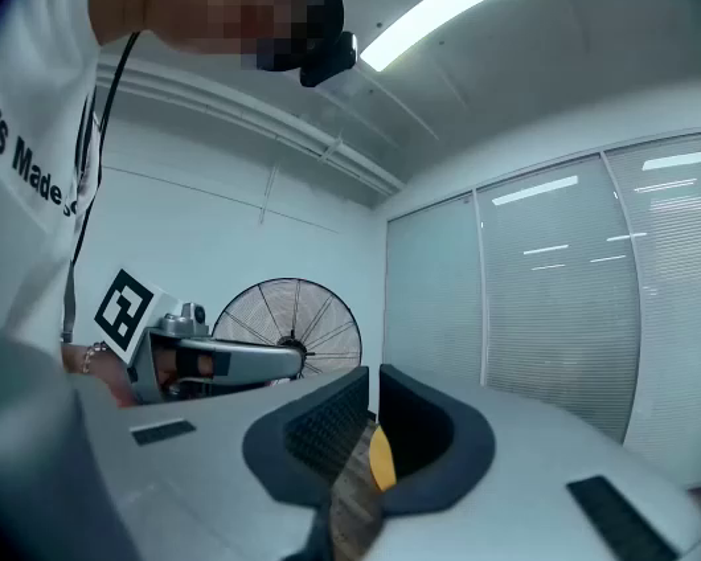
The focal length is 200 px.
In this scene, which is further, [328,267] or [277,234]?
[328,267]

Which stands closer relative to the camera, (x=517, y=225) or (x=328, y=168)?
(x=517, y=225)

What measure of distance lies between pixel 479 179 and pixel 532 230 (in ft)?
2.259

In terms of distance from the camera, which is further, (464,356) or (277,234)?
(277,234)

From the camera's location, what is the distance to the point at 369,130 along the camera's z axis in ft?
7.208

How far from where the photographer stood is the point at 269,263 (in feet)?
5.853

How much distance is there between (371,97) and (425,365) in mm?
2989

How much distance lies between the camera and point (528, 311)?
1.085 meters

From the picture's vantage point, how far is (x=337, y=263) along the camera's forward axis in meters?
2.171

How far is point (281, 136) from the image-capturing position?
1.535 m

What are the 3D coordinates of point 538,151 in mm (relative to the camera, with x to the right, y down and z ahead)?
(1500, -1025, 1001)

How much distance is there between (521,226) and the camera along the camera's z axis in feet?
3.793

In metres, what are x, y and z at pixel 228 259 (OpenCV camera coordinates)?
(-1.049, -0.161, 1.590)

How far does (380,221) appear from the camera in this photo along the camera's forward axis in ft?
8.036

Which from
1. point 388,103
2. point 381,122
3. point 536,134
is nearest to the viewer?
point 536,134

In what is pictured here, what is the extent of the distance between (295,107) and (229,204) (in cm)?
144.1

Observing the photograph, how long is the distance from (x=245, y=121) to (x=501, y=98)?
248.5cm

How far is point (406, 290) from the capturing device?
2003 millimetres

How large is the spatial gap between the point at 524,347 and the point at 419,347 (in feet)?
2.998

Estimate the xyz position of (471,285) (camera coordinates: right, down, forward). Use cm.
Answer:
(98.7, 5.0, 146.4)

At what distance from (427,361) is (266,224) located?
197.7 cm

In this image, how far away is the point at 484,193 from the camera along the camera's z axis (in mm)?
1409

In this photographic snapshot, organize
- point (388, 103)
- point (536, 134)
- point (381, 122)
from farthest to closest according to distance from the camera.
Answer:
1. point (381, 122)
2. point (388, 103)
3. point (536, 134)
